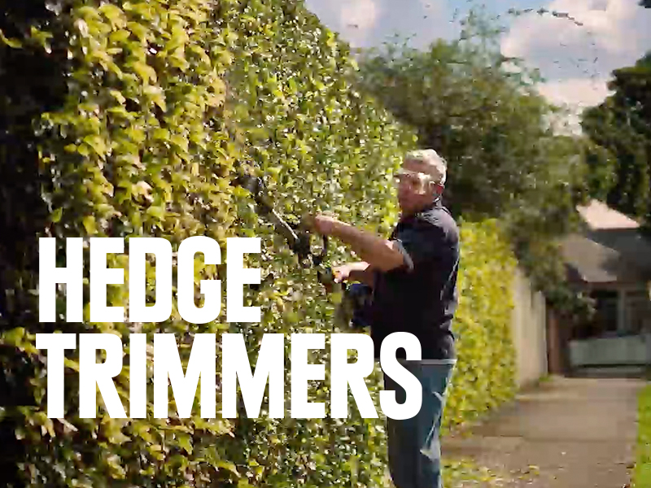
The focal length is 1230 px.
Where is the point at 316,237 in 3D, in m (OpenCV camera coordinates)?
(-0.05, -0.03, 6.01)

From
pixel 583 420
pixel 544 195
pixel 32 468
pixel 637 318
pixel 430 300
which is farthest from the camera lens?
pixel 637 318

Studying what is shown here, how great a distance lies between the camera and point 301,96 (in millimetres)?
6195

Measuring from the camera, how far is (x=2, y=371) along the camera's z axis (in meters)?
3.42

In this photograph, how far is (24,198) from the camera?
3445 millimetres

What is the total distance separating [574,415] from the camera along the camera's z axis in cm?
1502

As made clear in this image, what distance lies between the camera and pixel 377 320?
520cm

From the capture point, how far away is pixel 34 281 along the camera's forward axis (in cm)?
347

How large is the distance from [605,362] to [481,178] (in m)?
24.5

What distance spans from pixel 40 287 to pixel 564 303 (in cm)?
2891

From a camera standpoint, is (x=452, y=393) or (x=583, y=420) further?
(x=583, y=420)

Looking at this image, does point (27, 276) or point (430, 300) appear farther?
point (430, 300)

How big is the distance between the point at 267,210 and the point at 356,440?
195 cm

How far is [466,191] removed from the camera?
17812mm

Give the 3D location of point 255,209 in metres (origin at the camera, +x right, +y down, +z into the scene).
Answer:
(-0.30, -0.15, 5.20)

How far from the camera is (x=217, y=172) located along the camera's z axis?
15.3 ft

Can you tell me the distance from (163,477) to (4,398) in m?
0.79

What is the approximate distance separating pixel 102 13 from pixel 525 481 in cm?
621

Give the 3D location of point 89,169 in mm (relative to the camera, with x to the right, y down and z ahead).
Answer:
(-671, -211, 3486)

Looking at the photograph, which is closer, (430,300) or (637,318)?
(430,300)

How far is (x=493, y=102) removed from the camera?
17797 millimetres

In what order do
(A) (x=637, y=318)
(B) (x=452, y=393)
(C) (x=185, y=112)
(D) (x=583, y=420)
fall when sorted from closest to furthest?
(C) (x=185, y=112), (B) (x=452, y=393), (D) (x=583, y=420), (A) (x=637, y=318)

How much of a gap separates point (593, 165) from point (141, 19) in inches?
989
